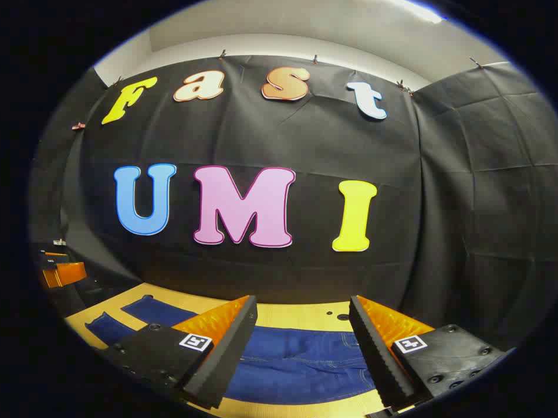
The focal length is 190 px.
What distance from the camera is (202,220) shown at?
0.636 m

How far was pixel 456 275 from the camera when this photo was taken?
1.596ft

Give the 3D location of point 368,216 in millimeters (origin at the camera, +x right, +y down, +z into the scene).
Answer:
(341, 29, 664)

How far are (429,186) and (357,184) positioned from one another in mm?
385

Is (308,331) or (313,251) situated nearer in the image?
(308,331)

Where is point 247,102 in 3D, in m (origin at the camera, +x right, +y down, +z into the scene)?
(-0.141, -0.482, 0.640)

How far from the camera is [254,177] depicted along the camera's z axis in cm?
63.7

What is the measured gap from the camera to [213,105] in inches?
24.95

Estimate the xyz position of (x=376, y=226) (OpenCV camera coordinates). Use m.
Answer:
(0.385, 0.078, 0.672)

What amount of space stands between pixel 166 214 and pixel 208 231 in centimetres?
20.1

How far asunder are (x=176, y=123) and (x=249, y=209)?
520 millimetres

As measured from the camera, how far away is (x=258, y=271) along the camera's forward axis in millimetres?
663

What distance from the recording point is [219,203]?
63.3 cm

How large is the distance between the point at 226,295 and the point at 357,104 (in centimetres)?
108.6

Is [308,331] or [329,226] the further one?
[329,226]

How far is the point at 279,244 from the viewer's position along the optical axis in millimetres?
648

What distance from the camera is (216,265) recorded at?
2.157 feet

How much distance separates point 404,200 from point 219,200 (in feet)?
2.463

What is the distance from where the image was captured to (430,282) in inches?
23.33

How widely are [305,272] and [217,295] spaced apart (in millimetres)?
378
